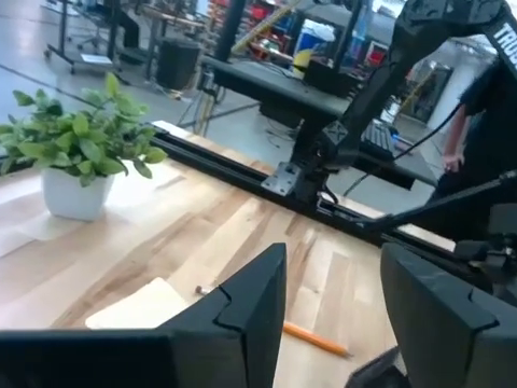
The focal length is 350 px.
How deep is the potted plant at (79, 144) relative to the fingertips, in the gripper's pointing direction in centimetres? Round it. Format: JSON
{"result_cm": 26}
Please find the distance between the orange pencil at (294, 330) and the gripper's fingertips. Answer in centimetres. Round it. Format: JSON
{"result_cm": 31}
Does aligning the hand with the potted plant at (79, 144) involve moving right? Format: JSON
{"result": false}
